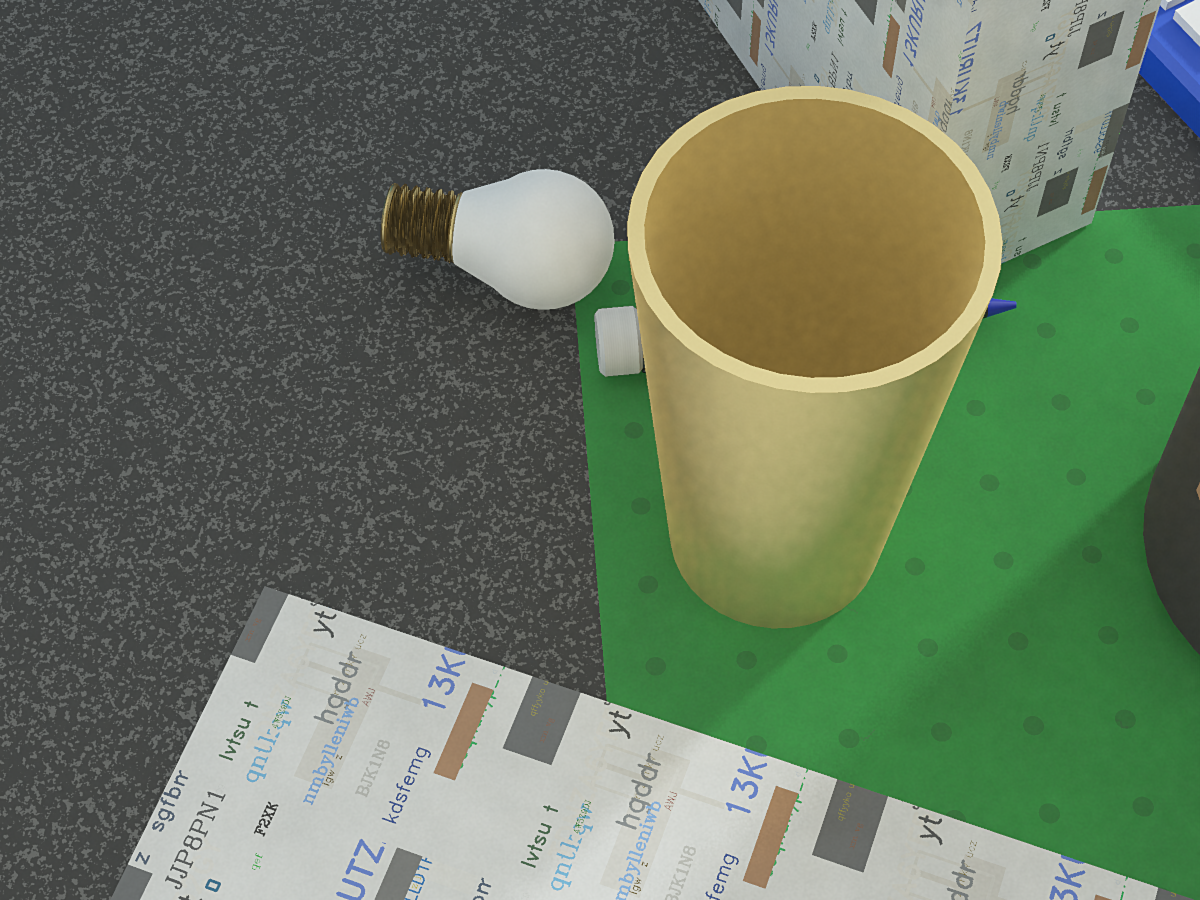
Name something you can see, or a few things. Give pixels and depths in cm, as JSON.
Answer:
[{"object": "cup", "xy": [810, 289], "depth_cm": 45.8}]

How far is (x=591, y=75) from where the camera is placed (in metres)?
0.562

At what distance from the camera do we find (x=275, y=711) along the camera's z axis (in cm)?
47.6

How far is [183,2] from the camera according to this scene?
0.575 m

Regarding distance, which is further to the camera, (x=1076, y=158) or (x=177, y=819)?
(x=1076, y=158)

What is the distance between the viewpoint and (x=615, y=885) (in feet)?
1.499

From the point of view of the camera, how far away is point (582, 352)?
0.521m

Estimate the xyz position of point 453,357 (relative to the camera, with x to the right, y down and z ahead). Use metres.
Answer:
(-0.034, -0.021, 0.521)

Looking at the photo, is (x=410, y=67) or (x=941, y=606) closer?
(x=941, y=606)

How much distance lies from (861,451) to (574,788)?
10.7 centimetres

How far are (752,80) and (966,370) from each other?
0.097 meters

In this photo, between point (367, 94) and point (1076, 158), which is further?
point (367, 94)

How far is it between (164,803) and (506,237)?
14.4cm

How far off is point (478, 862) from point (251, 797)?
5.0 centimetres

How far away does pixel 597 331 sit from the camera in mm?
509

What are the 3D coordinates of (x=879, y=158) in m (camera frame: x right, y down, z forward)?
(0.052, -0.055, 0.421)

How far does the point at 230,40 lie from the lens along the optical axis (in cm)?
56.8

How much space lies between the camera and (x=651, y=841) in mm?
461
